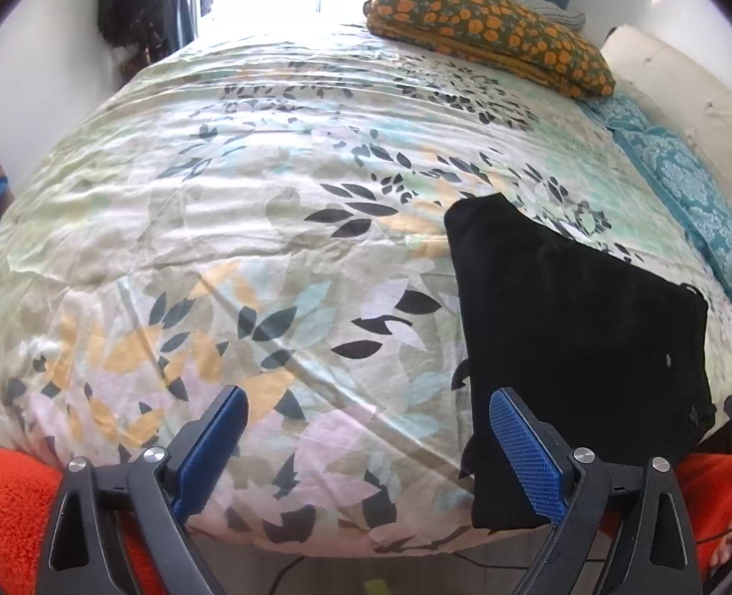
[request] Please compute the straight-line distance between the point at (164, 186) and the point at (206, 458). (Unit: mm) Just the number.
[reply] 318
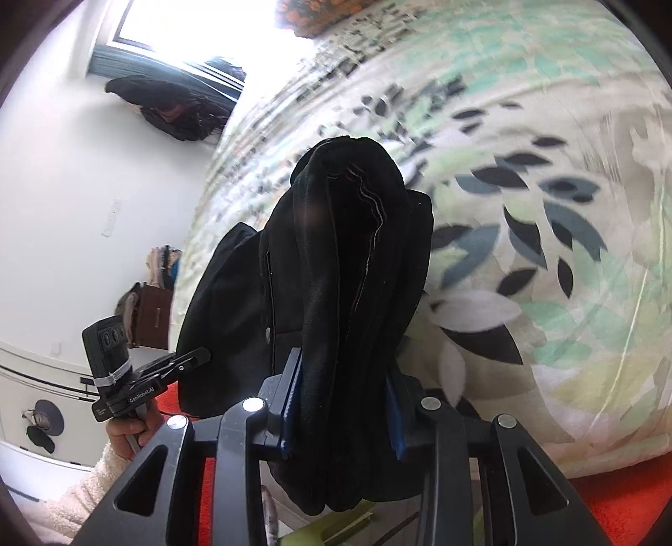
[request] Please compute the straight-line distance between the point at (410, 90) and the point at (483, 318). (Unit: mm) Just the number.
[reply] 291
